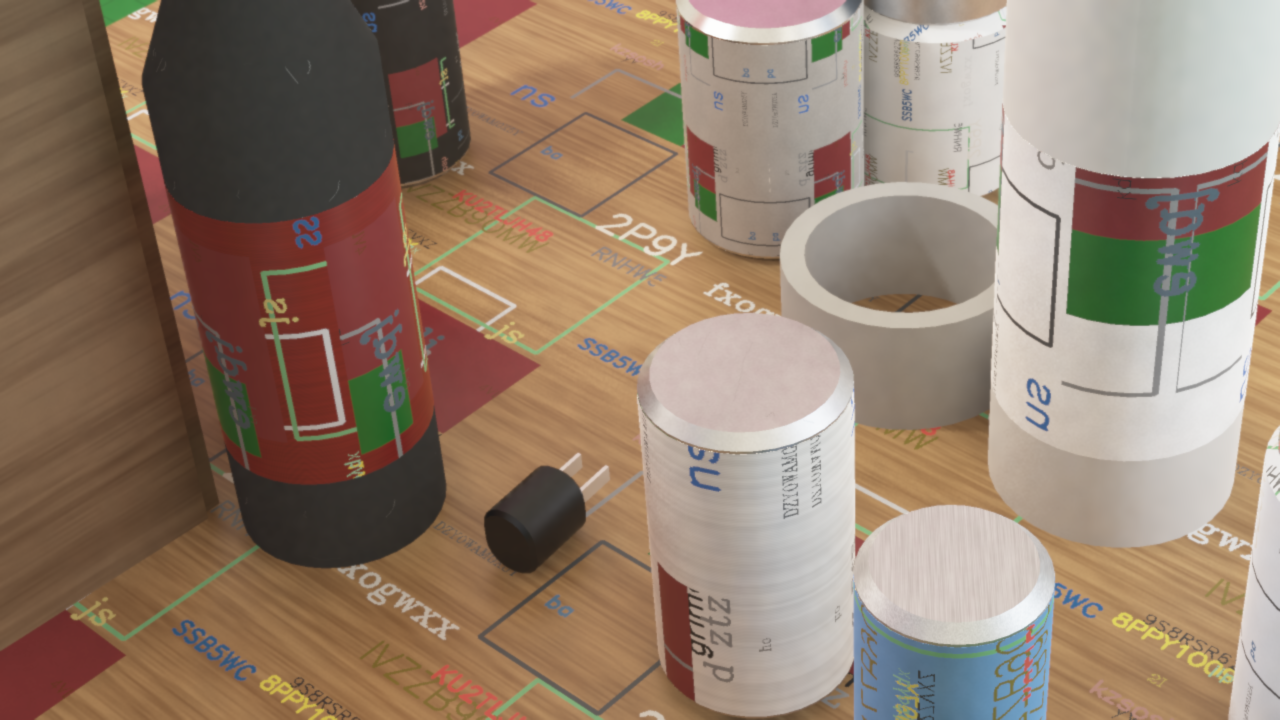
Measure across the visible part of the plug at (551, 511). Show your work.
True span ~ 2.6 cm
Edges: (522, 480), (572, 534)
Apparent span = sqrt((572 - 522)**2 + (534 - 480)**2) = 74 px
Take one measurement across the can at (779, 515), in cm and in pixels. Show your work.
True span ~ 6.4 cm
Edges: (647, 517), (854, 514)
Apparent span = sqrt((854 - 647)**2 + (517 - 514)**2) = 207 px
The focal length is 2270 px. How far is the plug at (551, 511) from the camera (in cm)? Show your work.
Depth = focal length * true span / apparent span = 2270 * 2.6 / 74 = 79.8 cm
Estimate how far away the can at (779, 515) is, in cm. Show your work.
Depth = focal length * true span / apparent span = 2270 * 6.4 / 207 = 70.2 cm
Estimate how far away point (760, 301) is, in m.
0.919
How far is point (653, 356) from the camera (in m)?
0.698
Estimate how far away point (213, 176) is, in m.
0.710
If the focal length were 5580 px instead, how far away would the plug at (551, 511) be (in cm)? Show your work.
Depth = focal length * true span / apparent span = 5580 * 2.6 / 74 = 196.1 cm
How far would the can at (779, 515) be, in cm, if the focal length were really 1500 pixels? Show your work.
Depth = focal length * true span / apparent span = 1500 * 6.4 / 207 = 46.4 cm
